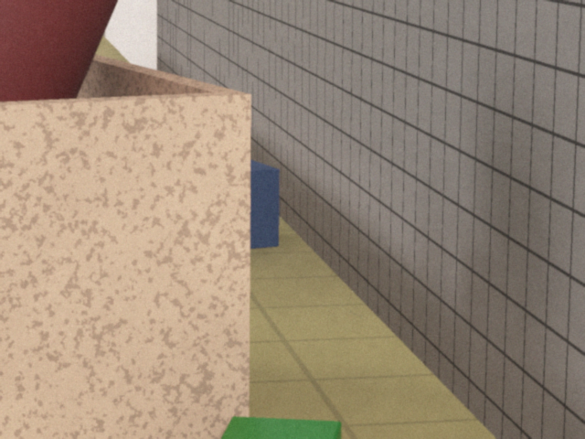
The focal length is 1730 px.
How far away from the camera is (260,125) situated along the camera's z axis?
149.0 cm

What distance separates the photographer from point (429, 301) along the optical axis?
3.136 feet

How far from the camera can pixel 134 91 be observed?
0.536 meters

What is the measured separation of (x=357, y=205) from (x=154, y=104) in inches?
26.23

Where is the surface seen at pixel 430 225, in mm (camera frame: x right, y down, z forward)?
(76, 3, 948)

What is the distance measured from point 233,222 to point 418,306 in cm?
50.9

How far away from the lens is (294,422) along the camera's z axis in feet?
1.564

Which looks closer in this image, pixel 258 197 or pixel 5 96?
pixel 5 96

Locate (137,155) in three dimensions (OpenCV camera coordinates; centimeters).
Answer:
(-4.2, -1.7, 46.5)

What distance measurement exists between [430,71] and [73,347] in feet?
1.660

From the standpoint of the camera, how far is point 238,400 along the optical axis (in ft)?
1.610

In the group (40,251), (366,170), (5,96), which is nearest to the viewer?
(40,251)

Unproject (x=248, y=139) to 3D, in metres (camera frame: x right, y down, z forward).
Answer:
(-0.012, -0.022, 0.478)

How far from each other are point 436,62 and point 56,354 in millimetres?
500

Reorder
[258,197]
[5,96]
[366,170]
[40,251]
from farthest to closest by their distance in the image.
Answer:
[366,170] → [258,197] → [5,96] → [40,251]

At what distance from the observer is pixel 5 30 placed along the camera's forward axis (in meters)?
0.497

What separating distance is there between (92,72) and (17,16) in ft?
0.243

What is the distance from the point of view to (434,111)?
36.80 inches

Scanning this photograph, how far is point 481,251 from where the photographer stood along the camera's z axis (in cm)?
85.6

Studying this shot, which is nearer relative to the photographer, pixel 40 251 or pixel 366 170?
pixel 40 251

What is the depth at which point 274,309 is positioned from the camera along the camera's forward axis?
2.417 ft

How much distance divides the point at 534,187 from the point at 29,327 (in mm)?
363
